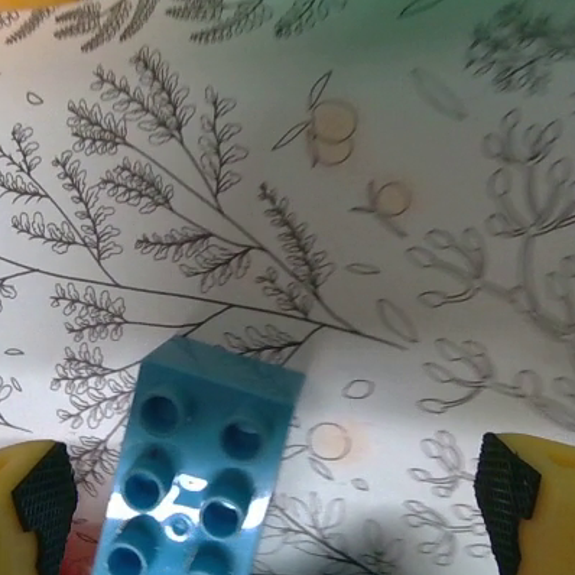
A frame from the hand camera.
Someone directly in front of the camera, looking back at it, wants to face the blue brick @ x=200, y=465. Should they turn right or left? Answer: right
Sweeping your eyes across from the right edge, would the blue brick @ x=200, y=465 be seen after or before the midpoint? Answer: after
